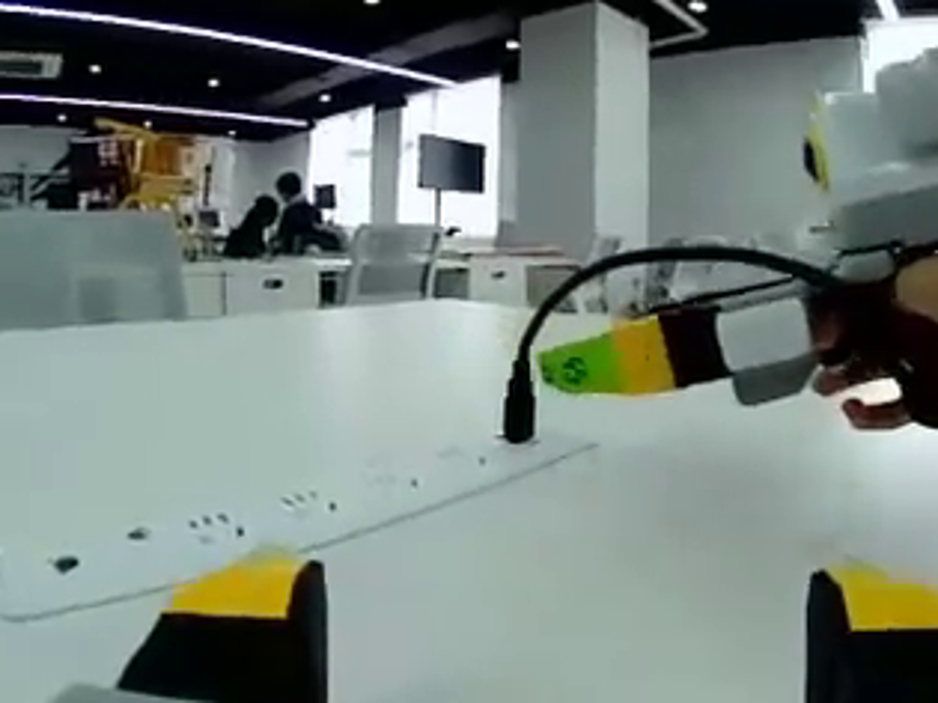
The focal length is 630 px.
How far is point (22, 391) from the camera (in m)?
0.334
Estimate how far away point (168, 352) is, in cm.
52.8
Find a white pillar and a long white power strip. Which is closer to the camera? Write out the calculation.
White pillar: pixel (582, 108), depth ≈ 433.8 cm
Long white power strip: pixel (153, 555), depth ≈ 17.5 cm
Comparison: 17.5 < 433.8
Answer: long white power strip
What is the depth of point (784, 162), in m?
4.935
